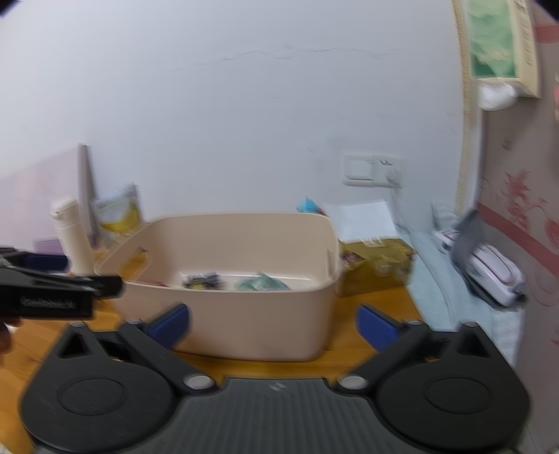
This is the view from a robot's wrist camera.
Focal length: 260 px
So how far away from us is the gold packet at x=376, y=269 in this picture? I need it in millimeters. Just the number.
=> 378
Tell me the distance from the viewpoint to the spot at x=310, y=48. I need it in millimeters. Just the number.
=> 519
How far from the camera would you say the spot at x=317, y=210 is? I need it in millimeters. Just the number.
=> 624
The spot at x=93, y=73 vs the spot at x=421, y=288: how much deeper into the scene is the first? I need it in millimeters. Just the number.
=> 126
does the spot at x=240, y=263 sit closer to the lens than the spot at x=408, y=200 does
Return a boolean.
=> true
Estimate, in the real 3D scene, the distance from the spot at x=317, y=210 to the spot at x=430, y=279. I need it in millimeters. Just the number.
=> 316
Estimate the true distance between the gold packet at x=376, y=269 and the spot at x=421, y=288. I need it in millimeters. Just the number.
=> 107
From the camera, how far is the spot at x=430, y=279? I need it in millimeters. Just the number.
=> 413
